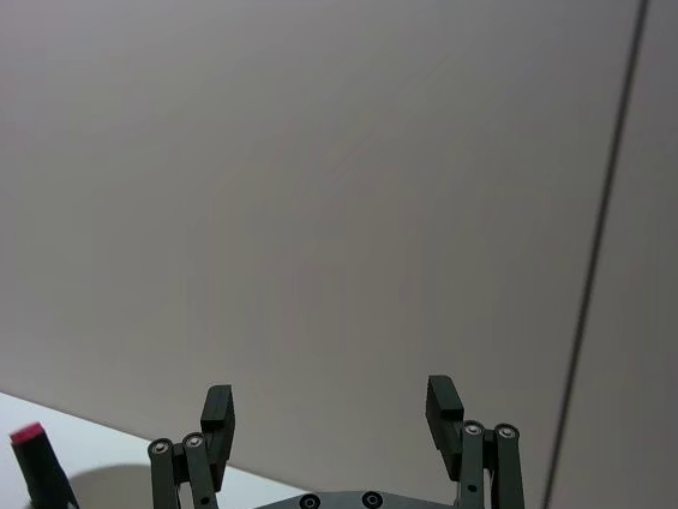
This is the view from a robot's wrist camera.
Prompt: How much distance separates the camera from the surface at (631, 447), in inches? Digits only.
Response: 14.7

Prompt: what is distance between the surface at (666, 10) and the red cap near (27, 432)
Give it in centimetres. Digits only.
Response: 46.4

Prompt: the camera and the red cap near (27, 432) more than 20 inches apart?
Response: no

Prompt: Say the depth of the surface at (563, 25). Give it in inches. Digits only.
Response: 13.6

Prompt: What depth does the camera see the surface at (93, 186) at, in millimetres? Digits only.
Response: 467

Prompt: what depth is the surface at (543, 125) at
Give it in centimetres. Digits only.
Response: 35.9

